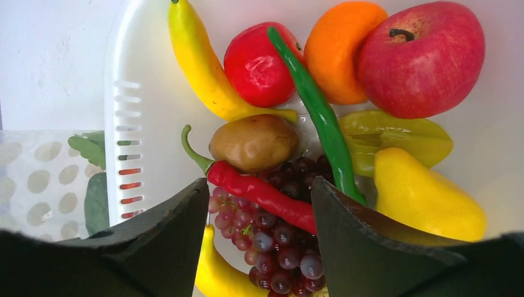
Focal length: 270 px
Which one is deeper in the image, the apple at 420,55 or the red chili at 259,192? The red chili is the farther one.
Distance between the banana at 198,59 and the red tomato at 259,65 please Straight line: 5.4 cm.
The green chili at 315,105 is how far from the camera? I'd estimate 21.9 cm.
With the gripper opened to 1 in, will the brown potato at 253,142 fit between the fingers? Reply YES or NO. NO
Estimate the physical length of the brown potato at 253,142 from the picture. Roughly 8.4 cm.
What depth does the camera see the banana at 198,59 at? Looks like 23.2 cm.
